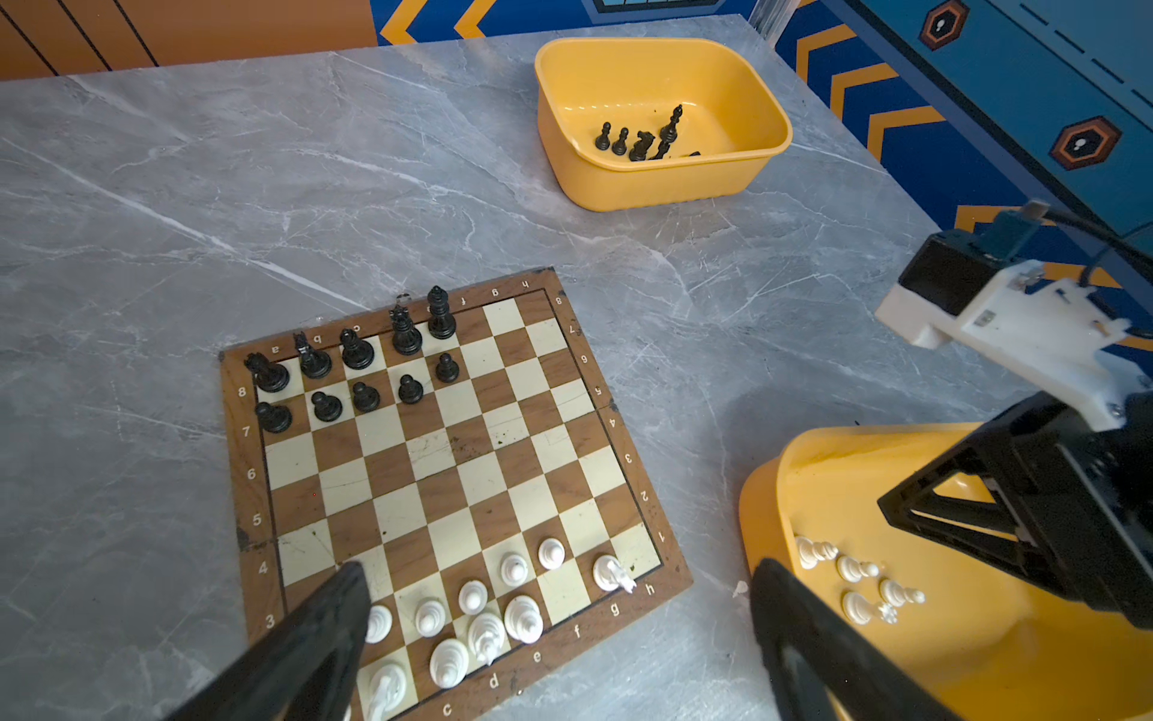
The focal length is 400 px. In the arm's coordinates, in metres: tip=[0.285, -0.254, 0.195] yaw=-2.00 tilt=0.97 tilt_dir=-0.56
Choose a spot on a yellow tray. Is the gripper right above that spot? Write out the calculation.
Yellow tray: at (1010, 652)
Going straight down, the gripper lands at: (504, 584)
Gap right in the picture ≈ 0.366 m
Gap up in the picture ≈ -0.043 m
Picture right, in the arm's axes = (cos(yaw), sin(yaw)) = (cos(-2.00), sin(-2.00)) = (-0.416, -0.909)
Picture up, in the arm's axes = (-sin(yaw), cos(yaw)) = (0.909, -0.416)
Move = gap right × picture right + gap up × picture up = 0.366 × (-0.416, -0.909) + (-0.043) × (0.909, -0.416) = (-0.191, -0.315) m
New position = tip + move = (0.285, -0.254) + (-0.191, -0.315) = (0.094, -0.569) m
Distance to move = √((-0.191)² + (-0.315)²) = 0.368 m
Lined up (within 0.02 m)? 0.368 ≥ 0.02, so no
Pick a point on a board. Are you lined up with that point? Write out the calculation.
Board: at (430, 486)
Going straight down, the gripper lands at: (504, 584)
Gap right in the picture ≈ -0.048 m
Gap up in the picture ≈ 0.050 m
Picture right, in the arm's axes = (cos(yaw), sin(yaw)) = (cos(-2.00), sin(-2.00)) = (-0.416, -0.909)
Picture up, in the arm's axes = (-sin(yaw), cos(yaw)) = (0.909, -0.416)
Move = gap right × picture right + gap up × picture up = -0.048 × (-0.416, -0.909) + 0.050 × (0.909, -0.416) = (0.065, 0.023) m
New position = tip + move = (0.285, -0.254) + (0.065, 0.023) = (0.350, -0.231) m
Distance to move = √(0.065² + 0.023²) = 0.069 m
Lined up (within 0.02 m)? 0.069 ≥ 0.02, so no
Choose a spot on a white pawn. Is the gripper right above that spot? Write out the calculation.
White pawn: at (895, 592)
Going straight down, the gripper lands at: (504, 584)
Gap right in the picture ≈ 0.274 m
Gap up in the picture ≈ -0.007 m
Picture right, in the arm's axes = (cos(yaw), sin(yaw)) = (cos(-2.00), sin(-2.00)) = (-0.416, -0.909)
Picture up, in the arm's axes = (-sin(yaw), cos(yaw)) = (0.909, -0.416)
Move = gap right × picture right + gap up × picture up = 0.274 × (-0.416, -0.909) + (-0.007) × (0.909, -0.416) = (-0.120, -0.246) m
New position = tip + move = (0.285, -0.254) + (-0.120, -0.246) = (0.165, -0.500) m
Distance to move = √((-0.120)² + (-0.246)²) = 0.274 m
Lined up (within 0.02 m)? 0.274 ≥ 0.02, so no
